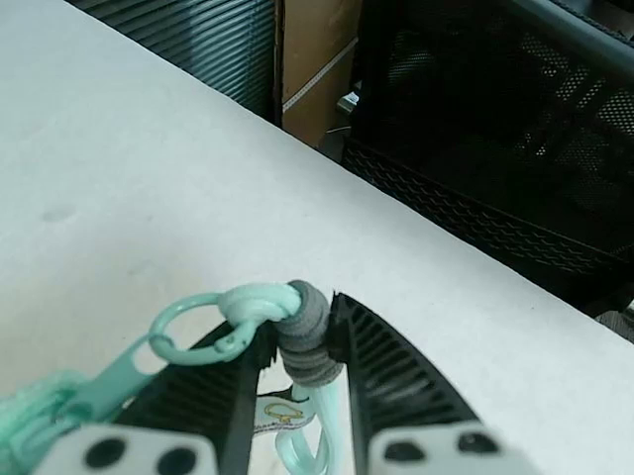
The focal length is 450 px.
### camera to the surface at [607, 38] distance pls
(Unit: inches)
11.6 in

### does the surface at [206, 105] sit closer to the lens than the surface at [474, 23] does
True or false?
false

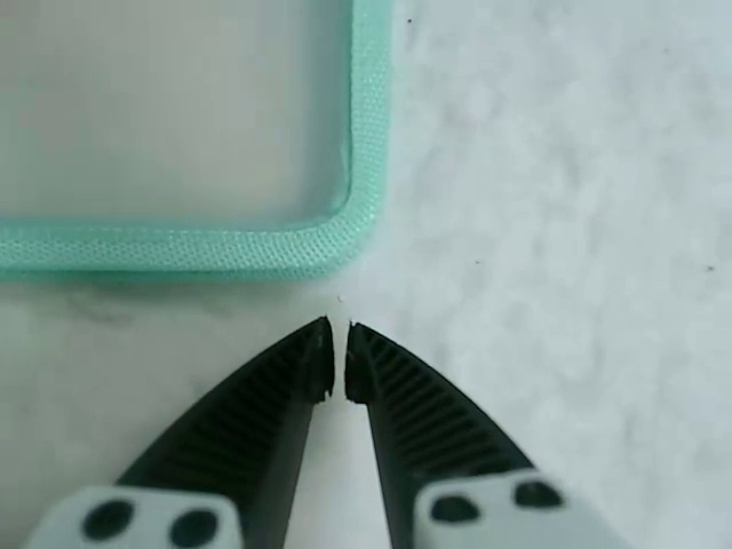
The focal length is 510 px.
### camera to the surface at [542, 110] distance pls
(Unit: inches)
6.2 in

### does the surface at [472, 426] sit closer to the lens than the surface at [327, 412] does
True or false?
true

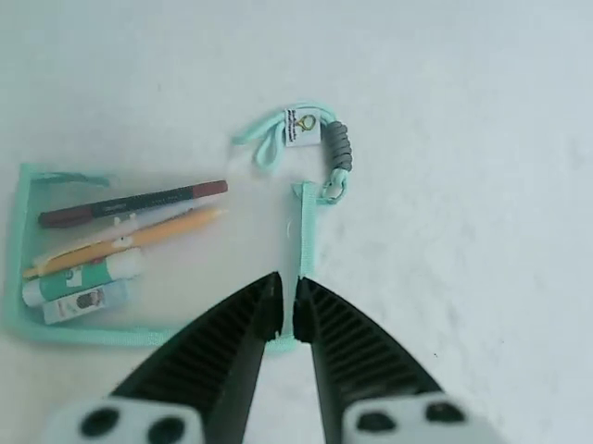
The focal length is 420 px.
### camera to the surface at [103, 265] distance pls
(Unit: inches)
12.1 in

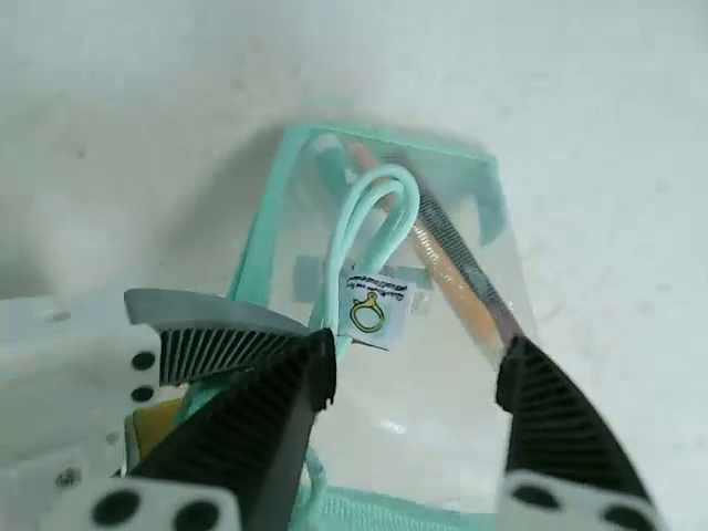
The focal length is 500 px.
### camera to the surface at [20, 413] distance pls
(Unit: inches)
4.8 in

